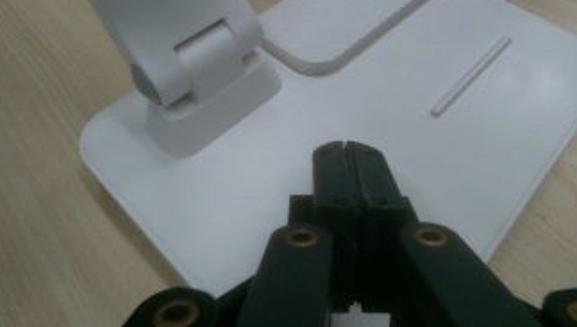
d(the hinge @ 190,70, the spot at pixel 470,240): 91 millimeters.
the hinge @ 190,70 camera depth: 107 millimeters.
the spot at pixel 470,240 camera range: 106 millimeters.
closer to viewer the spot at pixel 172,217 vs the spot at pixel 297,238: The spot at pixel 297,238.
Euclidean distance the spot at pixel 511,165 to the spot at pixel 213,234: 93 millimeters.
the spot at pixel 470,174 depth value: 117 millimeters.
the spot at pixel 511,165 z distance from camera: 118 millimeters.
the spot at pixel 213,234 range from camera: 109 millimeters.
